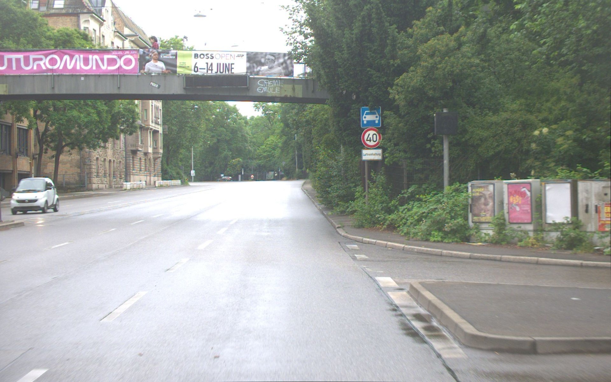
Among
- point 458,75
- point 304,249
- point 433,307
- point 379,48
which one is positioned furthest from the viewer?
point 379,48

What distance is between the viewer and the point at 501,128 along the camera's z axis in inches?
1126

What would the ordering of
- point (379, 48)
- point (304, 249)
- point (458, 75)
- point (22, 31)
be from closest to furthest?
point (304, 249)
point (458, 75)
point (379, 48)
point (22, 31)

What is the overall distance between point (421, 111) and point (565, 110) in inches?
155

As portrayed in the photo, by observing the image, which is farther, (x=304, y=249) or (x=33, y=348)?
(x=304, y=249)

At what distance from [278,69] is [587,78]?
14.4 m

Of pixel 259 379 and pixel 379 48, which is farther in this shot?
pixel 379 48

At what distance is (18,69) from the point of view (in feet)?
137

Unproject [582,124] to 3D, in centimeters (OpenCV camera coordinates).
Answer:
(712, -158, 2785)

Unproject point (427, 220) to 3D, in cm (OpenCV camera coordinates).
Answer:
(306, 82, 2695)

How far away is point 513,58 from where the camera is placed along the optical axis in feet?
106

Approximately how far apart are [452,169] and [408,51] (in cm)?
472

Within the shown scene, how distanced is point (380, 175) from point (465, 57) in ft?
22.4

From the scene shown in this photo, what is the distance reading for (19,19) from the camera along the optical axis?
67.0 meters

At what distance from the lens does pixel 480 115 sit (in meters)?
29.4

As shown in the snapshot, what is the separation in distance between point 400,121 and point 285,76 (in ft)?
44.6

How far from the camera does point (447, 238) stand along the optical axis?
24917 mm

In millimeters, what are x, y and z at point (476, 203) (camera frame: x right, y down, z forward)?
(3975, 369, 25110)

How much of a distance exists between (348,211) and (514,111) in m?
8.71

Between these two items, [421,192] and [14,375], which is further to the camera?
[421,192]

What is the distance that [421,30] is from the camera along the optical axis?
98.1 feet

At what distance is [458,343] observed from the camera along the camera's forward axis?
10.2 meters

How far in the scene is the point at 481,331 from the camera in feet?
33.0
